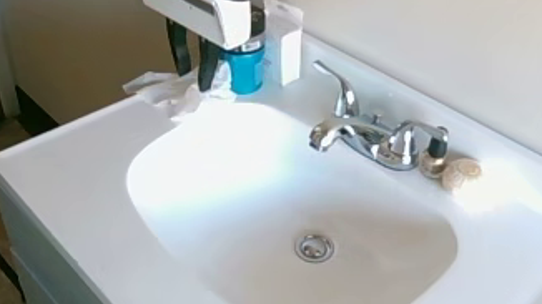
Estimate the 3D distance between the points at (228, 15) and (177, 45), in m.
0.15
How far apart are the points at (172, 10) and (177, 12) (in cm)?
1.2
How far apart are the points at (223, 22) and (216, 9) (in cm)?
1.8
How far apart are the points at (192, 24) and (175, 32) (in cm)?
6.3
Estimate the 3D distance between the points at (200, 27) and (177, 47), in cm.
9.1
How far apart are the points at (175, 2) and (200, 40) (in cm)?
6.1
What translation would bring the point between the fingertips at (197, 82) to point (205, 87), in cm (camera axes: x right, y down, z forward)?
1.6, 0.8, -3.0
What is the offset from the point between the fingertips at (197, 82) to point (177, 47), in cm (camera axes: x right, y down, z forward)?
-2.6, -4.9, -1.6
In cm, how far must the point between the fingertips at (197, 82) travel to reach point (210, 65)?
5.9
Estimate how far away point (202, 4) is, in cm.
83.1
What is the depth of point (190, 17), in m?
0.86
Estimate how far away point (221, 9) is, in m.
0.79
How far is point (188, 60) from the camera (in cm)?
94.8
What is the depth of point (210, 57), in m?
0.88
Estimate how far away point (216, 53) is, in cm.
88.8
